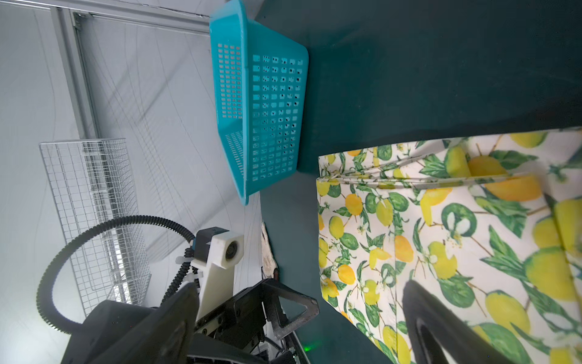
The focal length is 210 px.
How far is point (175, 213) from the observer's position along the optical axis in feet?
2.039

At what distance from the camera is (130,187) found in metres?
0.566

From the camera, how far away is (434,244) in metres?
0.144

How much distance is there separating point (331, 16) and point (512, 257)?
27.8 centimetres

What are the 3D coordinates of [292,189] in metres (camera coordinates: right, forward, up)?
(0.005, 0.408, -0.013)

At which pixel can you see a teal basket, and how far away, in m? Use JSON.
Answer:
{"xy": [268, 109], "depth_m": 0.285}

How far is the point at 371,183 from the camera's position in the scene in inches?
7.61

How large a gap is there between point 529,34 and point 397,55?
0.085 metres

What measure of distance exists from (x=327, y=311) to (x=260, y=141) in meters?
0.277

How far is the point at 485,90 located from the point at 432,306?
129 millimetres

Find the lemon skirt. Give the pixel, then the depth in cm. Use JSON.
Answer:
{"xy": [443, 236], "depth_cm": 13.7}

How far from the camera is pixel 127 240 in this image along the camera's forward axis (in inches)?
22.38

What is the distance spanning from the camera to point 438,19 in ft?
0.465

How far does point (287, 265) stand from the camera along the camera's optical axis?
48.7 cm

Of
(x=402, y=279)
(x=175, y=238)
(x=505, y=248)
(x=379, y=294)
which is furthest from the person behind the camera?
(x=175, y=238)

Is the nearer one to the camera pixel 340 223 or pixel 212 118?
pixel 340 223

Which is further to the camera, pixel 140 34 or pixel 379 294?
pixel 140 34

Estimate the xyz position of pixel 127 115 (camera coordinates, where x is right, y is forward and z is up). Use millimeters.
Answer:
(-418, 535, 160)

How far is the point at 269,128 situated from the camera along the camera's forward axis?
30.0cm
